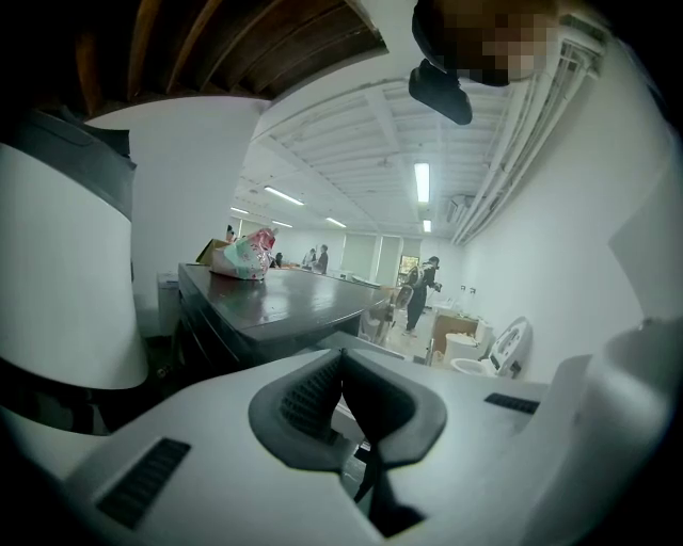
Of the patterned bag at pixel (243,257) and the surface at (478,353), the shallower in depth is the patterned bag at pixel (243,257).
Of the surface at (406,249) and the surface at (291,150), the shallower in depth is the surface at (291,150).
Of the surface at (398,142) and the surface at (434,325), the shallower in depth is the surface at (398,142).
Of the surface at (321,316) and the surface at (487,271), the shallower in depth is the surface at (321,316).
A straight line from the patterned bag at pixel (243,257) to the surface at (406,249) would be 4.95 m long.
